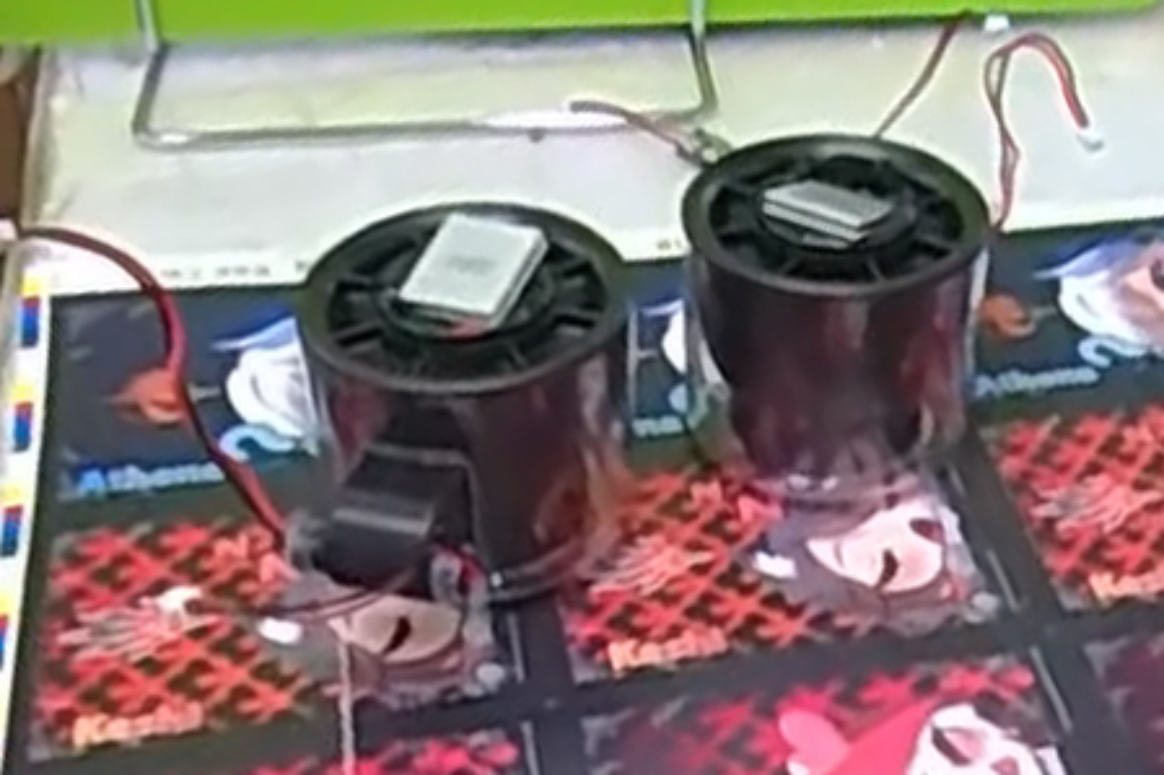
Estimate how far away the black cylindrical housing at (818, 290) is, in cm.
39.3
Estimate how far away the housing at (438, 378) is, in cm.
35.9
